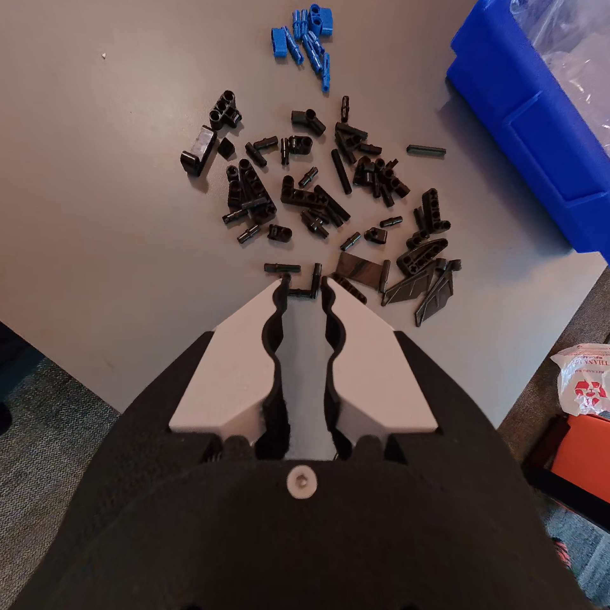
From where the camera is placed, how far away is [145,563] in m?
0.040

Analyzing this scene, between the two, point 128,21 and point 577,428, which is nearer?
point 128,21

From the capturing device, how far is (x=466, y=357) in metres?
0.197

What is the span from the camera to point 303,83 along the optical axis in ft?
0.582

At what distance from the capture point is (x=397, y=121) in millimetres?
191

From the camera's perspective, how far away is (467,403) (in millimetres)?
69

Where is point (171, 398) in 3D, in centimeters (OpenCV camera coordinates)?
(-3.6, 2.5, 6.9)

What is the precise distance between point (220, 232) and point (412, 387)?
14.2cm

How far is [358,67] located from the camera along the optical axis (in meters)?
0.186

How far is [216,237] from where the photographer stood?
0.162 meters

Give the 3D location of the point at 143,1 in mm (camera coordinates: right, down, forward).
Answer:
(-99, -187, 157)

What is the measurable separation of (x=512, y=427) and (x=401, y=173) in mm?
1366

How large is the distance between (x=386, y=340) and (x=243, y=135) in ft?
0.530

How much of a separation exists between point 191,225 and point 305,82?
12.8cm

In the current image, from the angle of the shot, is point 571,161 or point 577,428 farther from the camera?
point 577,428

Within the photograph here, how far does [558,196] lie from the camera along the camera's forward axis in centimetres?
18.3

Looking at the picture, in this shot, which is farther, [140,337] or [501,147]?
[501,147]

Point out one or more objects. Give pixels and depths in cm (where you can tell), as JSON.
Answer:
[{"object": "tabletop", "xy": [99, 165], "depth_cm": 15.0}, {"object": "blue bin", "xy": [528, 132], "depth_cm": 17.2}, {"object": "black beam", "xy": [355, 290]}]
